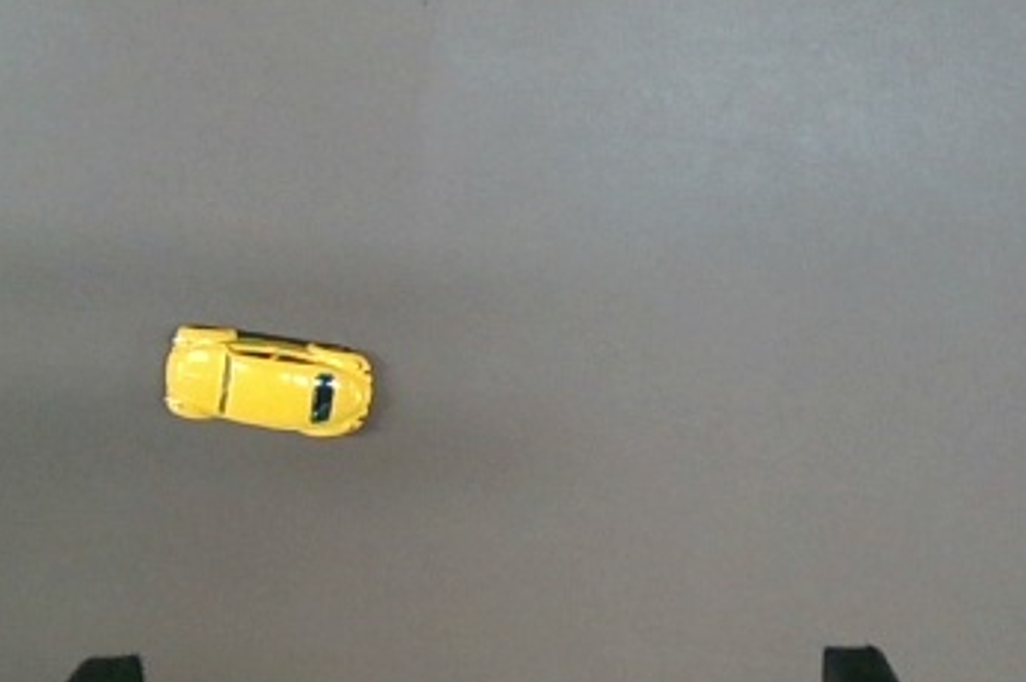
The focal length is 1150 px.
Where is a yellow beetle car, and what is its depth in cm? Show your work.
Location: (238, 378)
Opposite edges: (166, 367), (371, 396)
Span in pixels = √((371 - 166)² + (396 - 367)²) = 207 px
Physical span ≈ 10.3 cm
Distance = focal length · physical span / span in pixels = 1150 · 10.3 / 207 = 57.2 cm
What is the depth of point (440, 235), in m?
0.60
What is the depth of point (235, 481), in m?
0.61
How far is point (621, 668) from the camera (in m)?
0.62
